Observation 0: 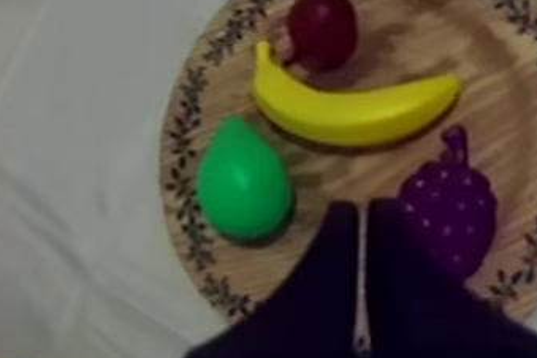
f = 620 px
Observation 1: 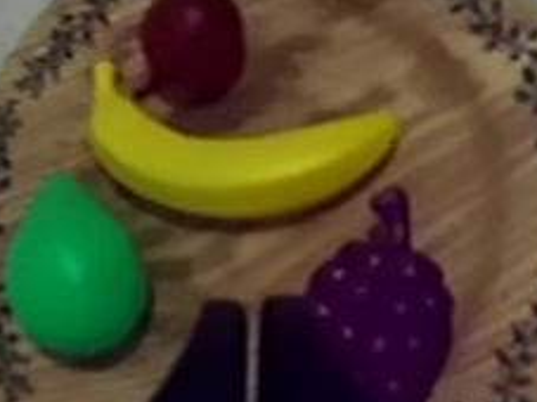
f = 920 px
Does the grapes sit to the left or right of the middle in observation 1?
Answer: right
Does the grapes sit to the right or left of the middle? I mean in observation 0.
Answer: right
